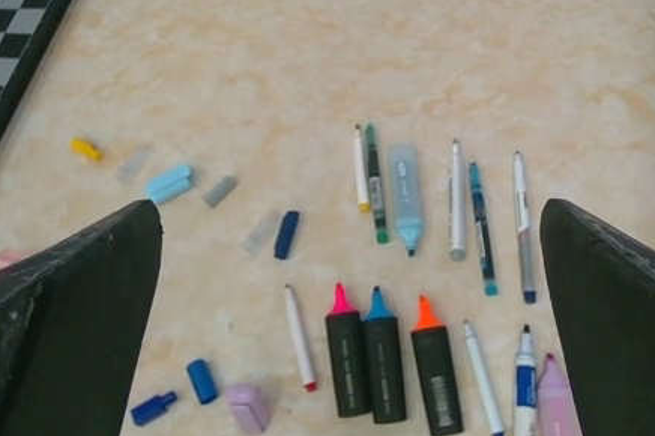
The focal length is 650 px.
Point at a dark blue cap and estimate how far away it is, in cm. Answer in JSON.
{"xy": [150, 409], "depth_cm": 48.7}
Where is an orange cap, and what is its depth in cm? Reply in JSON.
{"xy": [428, 320], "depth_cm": 49.0}
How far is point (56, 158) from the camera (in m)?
0.642
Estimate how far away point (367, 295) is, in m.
0.520
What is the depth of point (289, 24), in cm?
69.3
